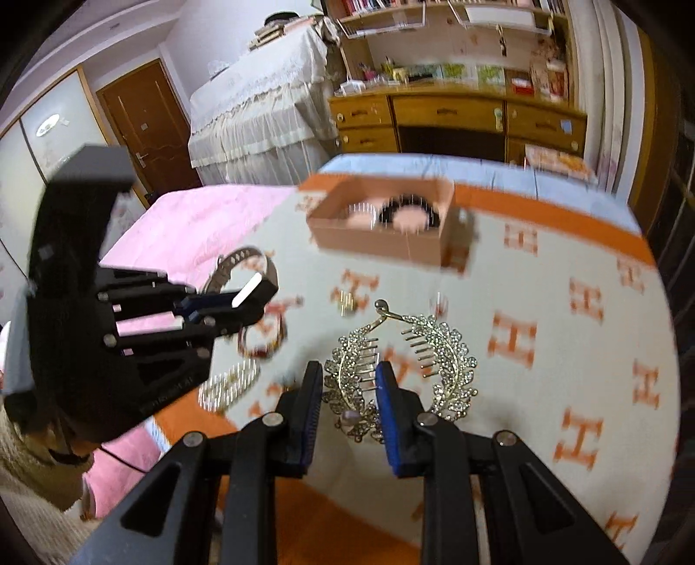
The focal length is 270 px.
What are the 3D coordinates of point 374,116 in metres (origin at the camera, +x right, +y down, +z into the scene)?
(0.121, -0.849, 1.021)

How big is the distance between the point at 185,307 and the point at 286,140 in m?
1.447

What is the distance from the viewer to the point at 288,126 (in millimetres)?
1186

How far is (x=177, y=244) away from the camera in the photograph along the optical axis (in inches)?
33.36

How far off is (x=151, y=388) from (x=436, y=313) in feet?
0.767

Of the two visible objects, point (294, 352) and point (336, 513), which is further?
point (294, 352)

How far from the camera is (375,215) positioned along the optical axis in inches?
14.54

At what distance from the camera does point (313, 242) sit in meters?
0.369

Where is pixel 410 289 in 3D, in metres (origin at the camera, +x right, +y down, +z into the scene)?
(0.065, -0.011, 0.273)

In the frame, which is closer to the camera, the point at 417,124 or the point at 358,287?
the point at 358,287

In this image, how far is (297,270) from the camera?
338 millimetres

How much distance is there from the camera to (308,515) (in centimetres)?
15.5

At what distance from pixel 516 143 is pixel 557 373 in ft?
3.357

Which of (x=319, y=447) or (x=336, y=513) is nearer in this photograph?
(x=336, y=513)

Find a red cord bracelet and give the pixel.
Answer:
(260, 339)

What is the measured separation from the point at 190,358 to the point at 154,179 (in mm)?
3407

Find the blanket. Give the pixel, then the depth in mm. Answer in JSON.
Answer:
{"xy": [564, 304], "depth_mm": 207}

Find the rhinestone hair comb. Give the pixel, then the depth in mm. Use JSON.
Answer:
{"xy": [403, 370], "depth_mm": 219}

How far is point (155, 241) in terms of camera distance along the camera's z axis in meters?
0.972

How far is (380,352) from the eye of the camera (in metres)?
0.236

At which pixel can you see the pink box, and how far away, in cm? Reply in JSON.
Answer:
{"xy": [382, 230], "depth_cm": 27.5}
